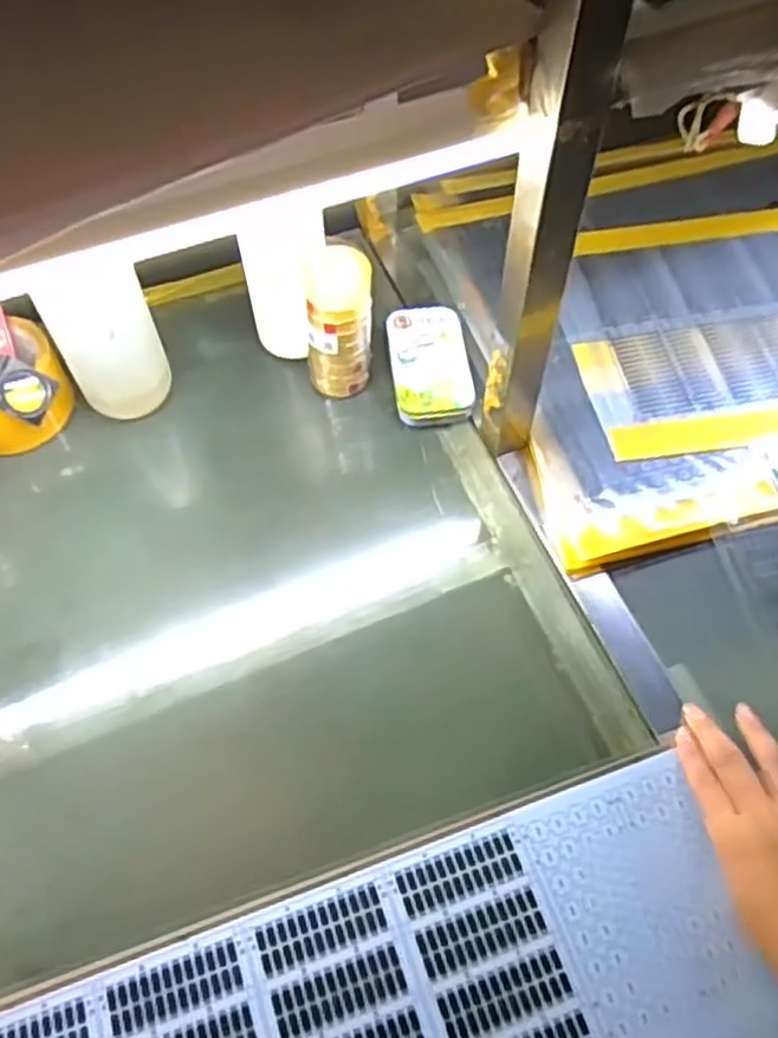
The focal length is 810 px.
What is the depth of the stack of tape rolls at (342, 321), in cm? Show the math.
Endpoints: (337, 243), (337, 400)
True size ≈ 12.6 cm
Size in pixels = 400 - 243 = 157 px
Distance from the camera = focal length · true size / size in pixels = 810 · 12.6 / 157 = 65.0 cm
